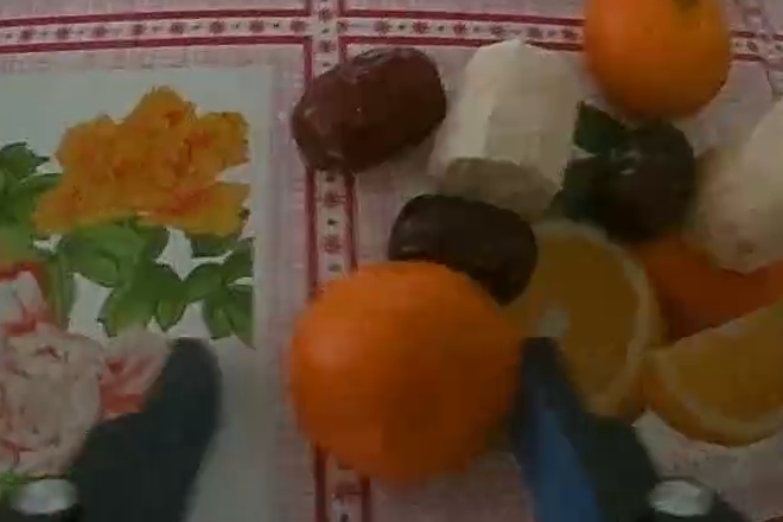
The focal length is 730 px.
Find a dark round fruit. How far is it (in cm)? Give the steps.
Location: (465, 236)
Edges: (399, 215), (534, 268)
Size in pixels = √((534 - 399)² + (268 - 215)²) = 145 px
True size ≈ 2.6 cm
Distance = focal length × true size / size in pixels = 730 × 2.6 / 145 = 13.1 cm
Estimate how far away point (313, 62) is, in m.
0.16
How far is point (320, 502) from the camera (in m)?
0.12
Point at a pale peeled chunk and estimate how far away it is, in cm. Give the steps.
Location: (504, 139)
Edges: (450, 106), (570, 143)
Size in pixels = √((570 - 450)² + (143 - 106)²) = 126 px
True size ≈ 2.4 cm
Distance = focal length × true size / size in pixels = 730 × 2.4 / 126 = 13.9 cm
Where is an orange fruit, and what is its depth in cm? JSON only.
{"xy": [406, 358], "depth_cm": 10.3}
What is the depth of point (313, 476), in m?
0.12
